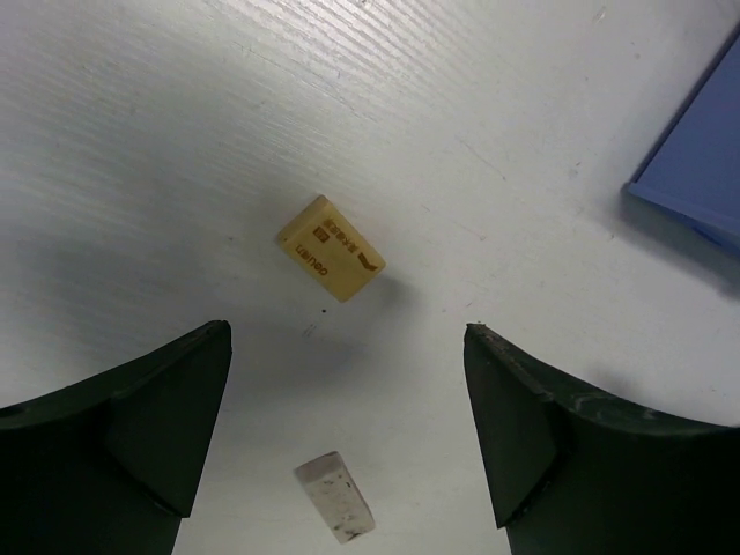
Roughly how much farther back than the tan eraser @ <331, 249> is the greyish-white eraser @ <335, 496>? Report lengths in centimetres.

6 centimeters

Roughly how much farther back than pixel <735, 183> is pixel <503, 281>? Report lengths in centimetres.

4 centimeters

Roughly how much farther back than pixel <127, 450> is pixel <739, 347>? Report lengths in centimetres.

18 centimeters

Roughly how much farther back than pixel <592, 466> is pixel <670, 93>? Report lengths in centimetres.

11 centimeters

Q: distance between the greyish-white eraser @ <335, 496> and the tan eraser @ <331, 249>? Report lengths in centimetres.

13 centimeters

